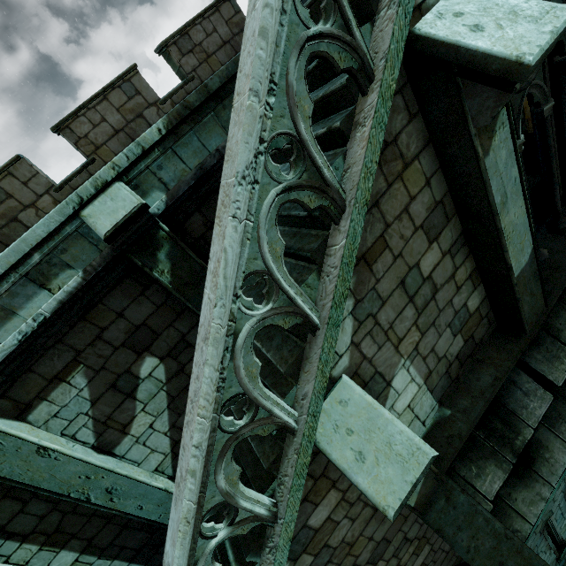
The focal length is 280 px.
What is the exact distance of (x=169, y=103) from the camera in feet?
22.9

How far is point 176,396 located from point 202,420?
10.4ft

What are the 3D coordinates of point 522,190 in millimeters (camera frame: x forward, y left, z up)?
(3381, -2858, 1104)

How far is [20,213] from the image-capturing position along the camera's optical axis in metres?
6.13

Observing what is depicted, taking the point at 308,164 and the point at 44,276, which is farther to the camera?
the point at 44,276

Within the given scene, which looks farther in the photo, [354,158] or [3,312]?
[3,312]

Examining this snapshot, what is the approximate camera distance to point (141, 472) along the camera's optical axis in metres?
4.86

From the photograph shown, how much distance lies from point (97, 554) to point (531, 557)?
22.1 ft

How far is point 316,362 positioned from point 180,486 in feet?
5.16

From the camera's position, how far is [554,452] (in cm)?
417

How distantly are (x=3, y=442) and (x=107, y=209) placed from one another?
335 centimetres

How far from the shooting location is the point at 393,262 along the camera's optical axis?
320 cm

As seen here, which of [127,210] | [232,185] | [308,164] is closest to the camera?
[232,185]

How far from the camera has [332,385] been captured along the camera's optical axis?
10.3ft

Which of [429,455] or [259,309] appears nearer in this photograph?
[259,309]

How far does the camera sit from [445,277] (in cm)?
375

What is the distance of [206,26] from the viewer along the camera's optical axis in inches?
276

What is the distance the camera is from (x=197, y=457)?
7.39 ft

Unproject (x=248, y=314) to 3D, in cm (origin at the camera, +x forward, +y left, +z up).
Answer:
(235, 28, -26)

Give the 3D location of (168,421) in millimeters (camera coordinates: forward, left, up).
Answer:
(5000, 2023, -2445)

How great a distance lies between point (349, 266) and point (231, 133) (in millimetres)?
1478

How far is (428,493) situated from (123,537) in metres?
5.26

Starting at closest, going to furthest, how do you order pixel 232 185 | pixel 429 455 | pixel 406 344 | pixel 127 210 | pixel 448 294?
pixel 232 185 < pixel 429 455 < pixel 127 210 < pixel 406 344 < pixel 448 294
